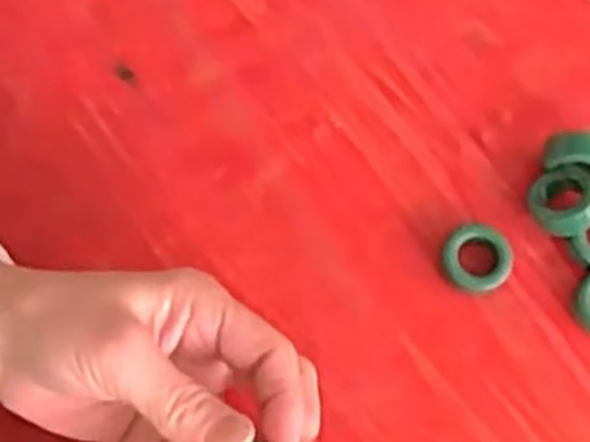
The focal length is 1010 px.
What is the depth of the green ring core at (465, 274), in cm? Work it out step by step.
Endpoints: (440, 258), (512, 258)
Actual span: about 3.3 cm
Span in pixels = 512 - 440 = 72 px
Depth = focal length * actual span / span in pixels = 1010 * 3.3 / 72 = 46.3 cm
